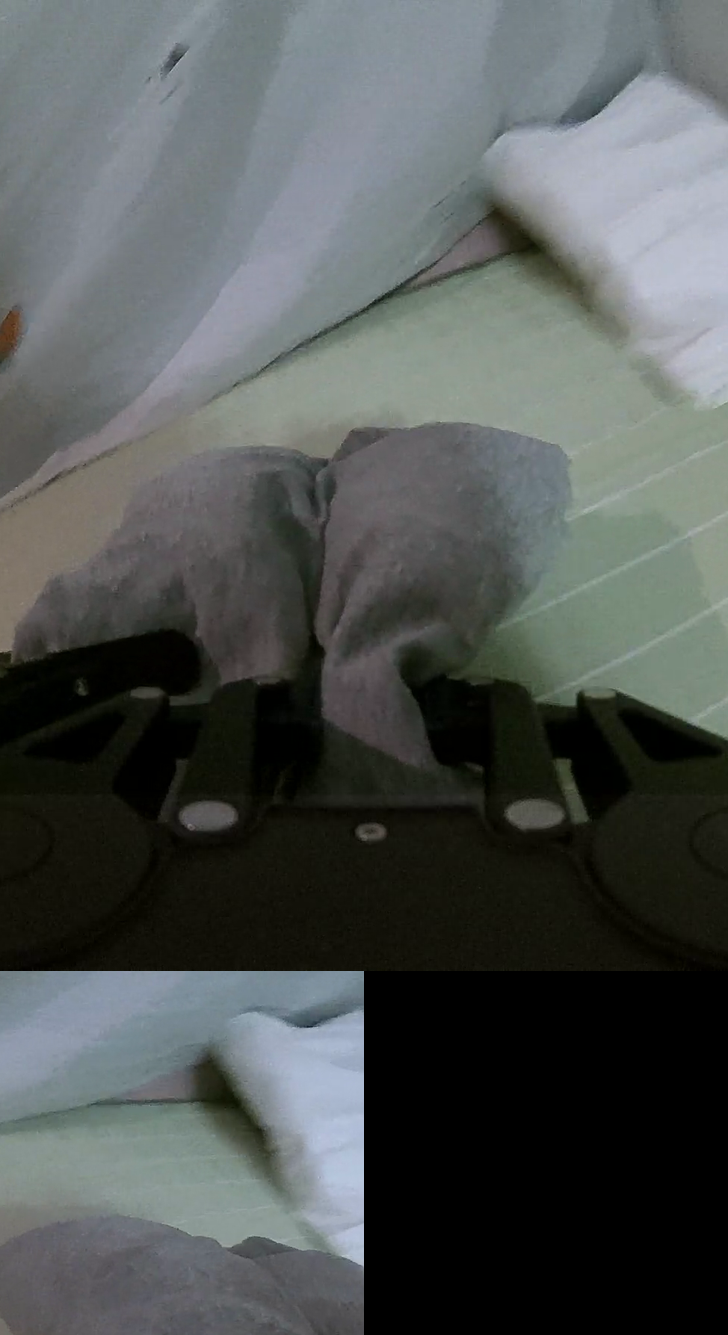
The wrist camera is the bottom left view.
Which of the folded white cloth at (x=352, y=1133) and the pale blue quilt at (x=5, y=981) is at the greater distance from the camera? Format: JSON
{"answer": "folded white cloth"}
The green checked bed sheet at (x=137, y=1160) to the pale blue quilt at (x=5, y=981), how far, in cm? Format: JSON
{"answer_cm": 22.5}
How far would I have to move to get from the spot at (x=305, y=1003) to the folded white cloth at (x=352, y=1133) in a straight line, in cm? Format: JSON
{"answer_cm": 22.4}
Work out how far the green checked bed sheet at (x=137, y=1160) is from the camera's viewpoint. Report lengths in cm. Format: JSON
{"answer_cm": 49.9}
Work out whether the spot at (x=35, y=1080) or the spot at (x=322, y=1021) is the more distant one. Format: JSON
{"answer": "spot at (x=322, y=1021)"}
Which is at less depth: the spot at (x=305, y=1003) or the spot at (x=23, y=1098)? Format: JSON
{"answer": "spot at (x=23, y=1098)"}
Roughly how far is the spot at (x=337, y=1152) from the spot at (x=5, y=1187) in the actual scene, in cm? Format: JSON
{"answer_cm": 32.6}
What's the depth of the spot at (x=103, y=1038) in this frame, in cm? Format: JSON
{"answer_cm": 49.5}
